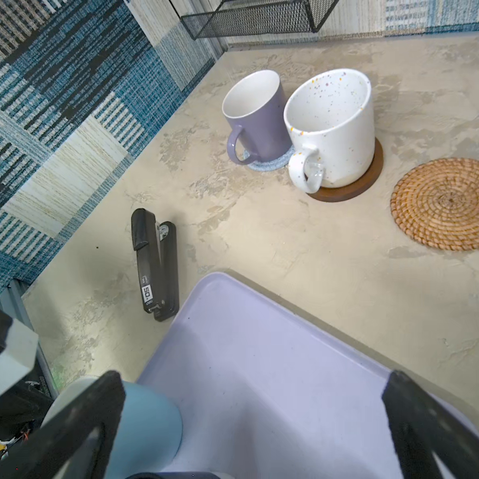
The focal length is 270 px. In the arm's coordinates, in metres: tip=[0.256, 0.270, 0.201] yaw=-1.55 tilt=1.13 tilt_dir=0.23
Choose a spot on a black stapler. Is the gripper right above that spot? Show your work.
Black stapler: at (155, 266)
Going straight down, the gripper lands at: (337, 419)
Offset right in the picture ~ -0.208 m
Offset up in the picture ~ 0.169 m
Picture right, in the arm's axes = (cos(yaw), sin(yaw)) = (cos(-1.55), sin(-1.55)) = (0.021, -1.000)
Picture up, in the arm's axes = (-sin(yaw), cos(yaw)) = (1.000, 0.021)
Move = offset right * picture right + offset up * picture up = -0.208 * (0.021, -1.000) + 0.169 * (1.000, 0.021) = (0.165, 0.212) m
New position = tip + move = (0.256, 0.270) + (0.165, 0.212) = (0.421, 0.482) m
Length of the move = sqrt(0.165**2 + 0.212**2) = 0.269 m
Lined up (within 0.02 m)? 0.269 >= 0.02, so no
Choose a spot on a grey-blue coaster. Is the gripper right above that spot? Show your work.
Grey-blue coaster: at (269, 164)
Going straight down, the gripper lands at: (337, 419)
Offset right in the picture ~ -0.044 m
Offset up in the picture ~ 0.312 m
Picture right, in the arm's axes = (cos(yaw), sin(yaw)) = (cos(-1.55), sin(-1.55)) = (0.021, -1.000)
Picture up, in the arm's axes = (-sin(yaw), cos(yaw)) = (1.000, 0.021)
Move = offset right * picture right + offset up * picture up = -0.044 * (0.021, -1.000) + 0.312 * (1.000, 0.021) = (0.311, 0.051) m
New position = tip + move = (0.256, 0.270) + (0.311, 0.051) = (0.567, 0.321) m
Length of the move = sqrt(0.311**2 + 0.051**2) = 0.315 m
Lined up (within 0.02 m)? 0.315 >= 0.02, so no
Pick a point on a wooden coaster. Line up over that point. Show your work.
Wooden coaster: at (347, 192)
Going straight down, the gripper lands at: (337, 419)
Offset right in the picture ~ 0.053 m
Offset up in the picture ~ 0.215 m
Picture right, in the arm's axes = (cos(yaw), sin(yaw)) = (cos(-1.55), sin(-1.55)) = (0.021, -1.000)
Picture up, in the arm's axes = (-sin(yaw), cos(yaw)) = (1.000, 0.021)
Move = offset right * picture right + offset up * picture up = 0.053 * (0.021, -1.000) + 0.215 * (1.000, 0.021) = (0.216, -0.048) m
New position = tip + move = (0.256, 0.270) + (0.216, -0.048) = (0.472, 0.222) m
Length of the move = sqrt(0.216**2 + (-0.048)**2) = 0.221 m
Lined up to begin with (within 0.02 m)? 0.221 >= 0.02, so no
